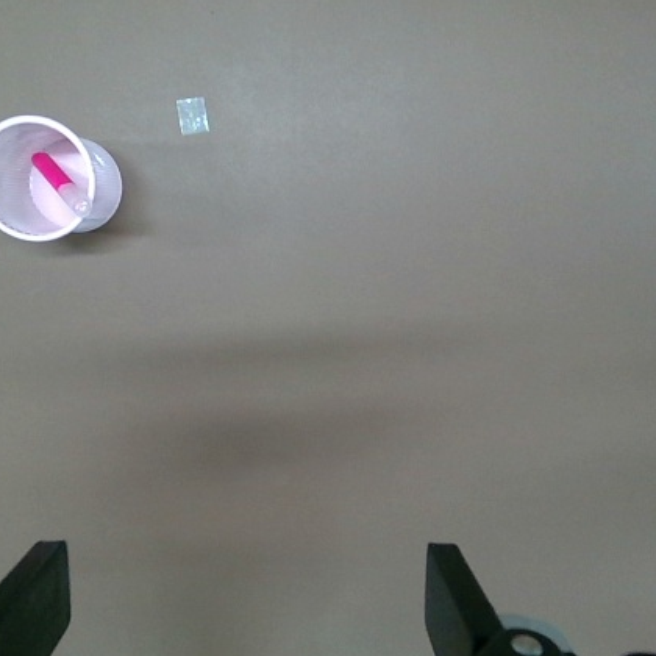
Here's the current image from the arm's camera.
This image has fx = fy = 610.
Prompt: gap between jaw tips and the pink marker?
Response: Right now, the pink marker is 44.5 centimeters from the gripper tips.

